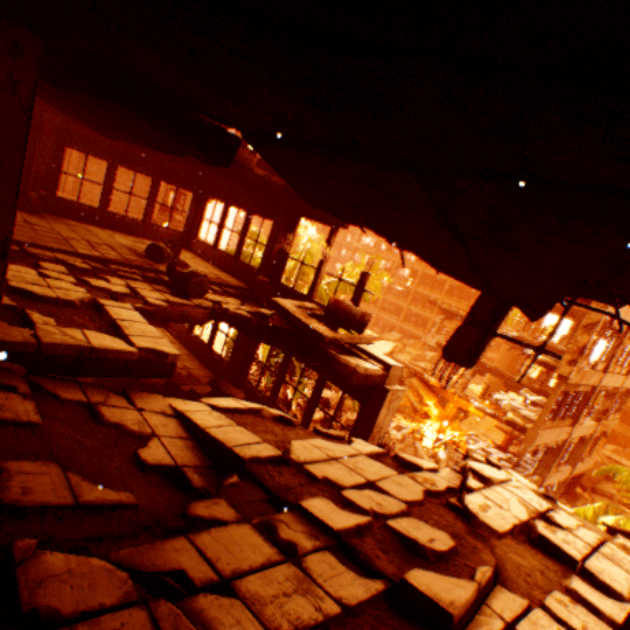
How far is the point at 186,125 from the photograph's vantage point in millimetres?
4716

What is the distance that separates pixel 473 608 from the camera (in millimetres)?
2984

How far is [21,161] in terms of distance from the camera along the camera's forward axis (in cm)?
372

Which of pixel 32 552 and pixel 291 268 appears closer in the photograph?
pixel 32 552

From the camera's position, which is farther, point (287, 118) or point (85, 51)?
point (85, 51)

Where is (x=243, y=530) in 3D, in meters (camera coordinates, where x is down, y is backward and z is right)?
(1.67, -3.21, -0.55)

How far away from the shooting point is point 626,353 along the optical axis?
23622mm

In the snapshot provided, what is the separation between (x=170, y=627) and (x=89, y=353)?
3530 mm

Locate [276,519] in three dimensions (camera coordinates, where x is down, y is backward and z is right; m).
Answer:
(1.71, -3.49, -0.32)

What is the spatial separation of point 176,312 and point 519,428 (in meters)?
16.5

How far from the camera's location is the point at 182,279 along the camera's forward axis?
9.07m

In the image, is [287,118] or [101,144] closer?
[287,118]

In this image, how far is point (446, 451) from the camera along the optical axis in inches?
1110

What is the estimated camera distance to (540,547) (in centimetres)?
435

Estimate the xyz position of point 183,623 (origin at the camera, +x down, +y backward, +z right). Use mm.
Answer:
(1579, -2076, -673)

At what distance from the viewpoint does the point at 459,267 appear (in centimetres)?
498

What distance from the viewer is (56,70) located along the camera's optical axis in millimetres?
4771

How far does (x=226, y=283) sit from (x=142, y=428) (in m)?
7.46

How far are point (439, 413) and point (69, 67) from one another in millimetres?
36359

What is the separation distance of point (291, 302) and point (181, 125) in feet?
17.2

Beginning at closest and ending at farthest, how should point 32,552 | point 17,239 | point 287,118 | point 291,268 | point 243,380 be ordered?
1. point 32,552
2. point 287,118
3. point 17,239
4. point 243,380
5. point 291,268

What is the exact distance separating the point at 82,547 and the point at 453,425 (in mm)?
36813

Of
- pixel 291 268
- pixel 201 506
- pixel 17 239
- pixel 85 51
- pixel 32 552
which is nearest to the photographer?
pixel 32 552
